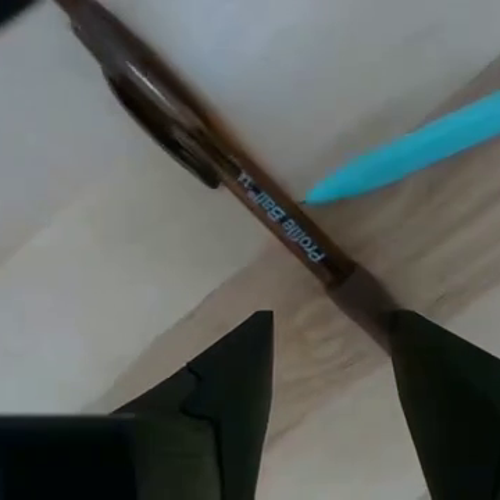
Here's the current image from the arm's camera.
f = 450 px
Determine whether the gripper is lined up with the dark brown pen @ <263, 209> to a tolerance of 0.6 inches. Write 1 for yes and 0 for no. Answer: 0
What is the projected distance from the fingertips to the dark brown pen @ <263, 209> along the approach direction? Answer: The dark brown pen @ <263, 209>: 0.013 metres.
